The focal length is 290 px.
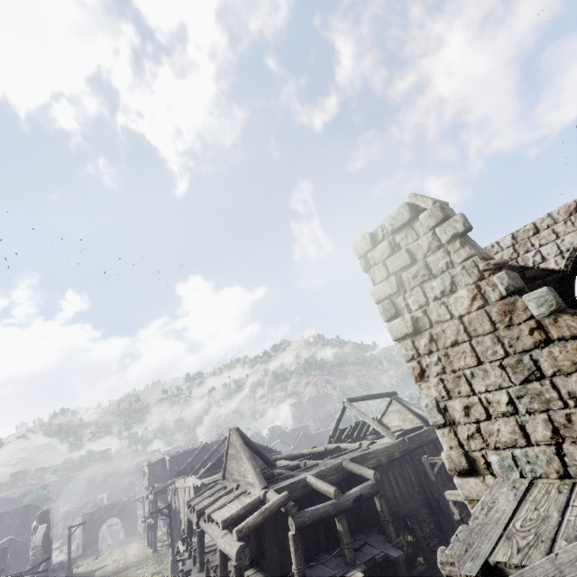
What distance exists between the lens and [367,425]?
84.8 feet

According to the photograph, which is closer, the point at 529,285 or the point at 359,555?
the point at 529,285

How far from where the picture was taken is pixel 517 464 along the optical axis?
4.35 metres

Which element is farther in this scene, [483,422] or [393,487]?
[393,487]

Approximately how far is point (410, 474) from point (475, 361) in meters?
16.1

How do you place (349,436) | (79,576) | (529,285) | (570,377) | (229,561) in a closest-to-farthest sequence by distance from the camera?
(570,377) → (529,285) → (229,561) → (349,436) → (79,576)

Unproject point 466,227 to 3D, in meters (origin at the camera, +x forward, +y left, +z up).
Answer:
(4.99, -3.08, 1.05)

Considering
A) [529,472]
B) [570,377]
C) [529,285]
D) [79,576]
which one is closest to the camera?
[570,377]

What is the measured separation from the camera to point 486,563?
2887mm

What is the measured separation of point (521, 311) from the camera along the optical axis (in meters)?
4.39

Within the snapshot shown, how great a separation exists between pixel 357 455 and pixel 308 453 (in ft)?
23.2

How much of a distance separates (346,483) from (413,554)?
6.11 m

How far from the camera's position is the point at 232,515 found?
42.6 ft

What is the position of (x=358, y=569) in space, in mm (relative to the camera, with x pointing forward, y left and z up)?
(11352, -2749, -11050)

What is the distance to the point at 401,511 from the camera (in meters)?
15.6

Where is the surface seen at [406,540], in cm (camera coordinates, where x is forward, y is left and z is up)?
(1717, -700, -1500)

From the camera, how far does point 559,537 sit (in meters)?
2.90

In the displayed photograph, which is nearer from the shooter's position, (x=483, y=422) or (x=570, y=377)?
(x=570, y=377)

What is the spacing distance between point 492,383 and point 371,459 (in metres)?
14.6

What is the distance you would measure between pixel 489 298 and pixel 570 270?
5.65 m

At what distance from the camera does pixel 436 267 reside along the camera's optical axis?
5.38m

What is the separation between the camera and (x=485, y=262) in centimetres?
474

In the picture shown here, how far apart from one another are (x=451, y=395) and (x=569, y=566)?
9.06 feet
